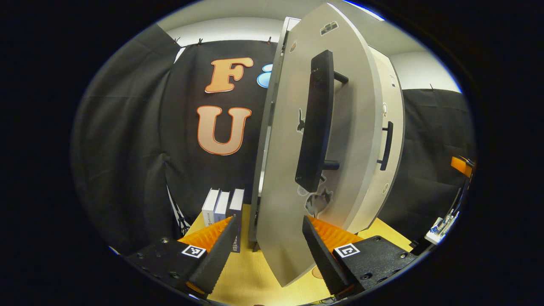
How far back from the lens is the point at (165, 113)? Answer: 61.6 cm
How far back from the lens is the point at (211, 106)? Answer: 67.2 cm
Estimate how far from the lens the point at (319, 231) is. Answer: 10.6 cm
